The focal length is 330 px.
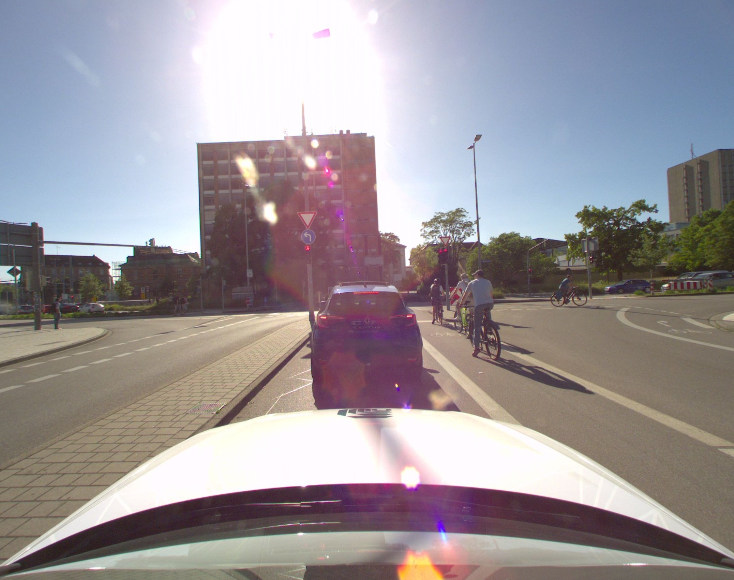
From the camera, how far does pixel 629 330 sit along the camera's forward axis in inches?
389

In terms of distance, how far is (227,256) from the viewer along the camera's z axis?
49.5 metres

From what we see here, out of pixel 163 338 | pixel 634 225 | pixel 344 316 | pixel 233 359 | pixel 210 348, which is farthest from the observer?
pixel 634 225

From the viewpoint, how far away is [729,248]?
46902 millimetres

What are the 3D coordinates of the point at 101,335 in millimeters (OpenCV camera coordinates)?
(-11015, 1869, 13478)

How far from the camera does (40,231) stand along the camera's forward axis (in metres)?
19.3

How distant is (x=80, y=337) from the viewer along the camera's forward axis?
42.5 feet

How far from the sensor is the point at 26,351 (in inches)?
387

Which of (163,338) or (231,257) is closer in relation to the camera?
(163,338)

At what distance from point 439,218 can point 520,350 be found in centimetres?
6107

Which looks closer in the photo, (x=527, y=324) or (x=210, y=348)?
(x=210, y=348)

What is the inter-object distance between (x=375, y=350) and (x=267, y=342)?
14.8 feet

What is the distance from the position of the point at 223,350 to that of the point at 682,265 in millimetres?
72613

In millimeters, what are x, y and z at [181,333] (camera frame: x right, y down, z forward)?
(-7177, 1666, 12637)

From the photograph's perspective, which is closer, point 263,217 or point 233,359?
point 233,359

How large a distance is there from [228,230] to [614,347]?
5129cm

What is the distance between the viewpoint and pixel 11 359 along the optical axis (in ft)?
27.3

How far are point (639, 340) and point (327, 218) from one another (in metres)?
50.3

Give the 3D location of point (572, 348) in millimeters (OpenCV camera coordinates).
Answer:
(4597, 1304, 7584)

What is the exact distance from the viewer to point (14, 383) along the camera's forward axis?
608cm

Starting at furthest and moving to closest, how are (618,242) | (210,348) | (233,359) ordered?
(618,242) > (210,348) > (233,359)

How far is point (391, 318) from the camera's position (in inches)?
198

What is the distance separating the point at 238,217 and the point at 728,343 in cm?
5151
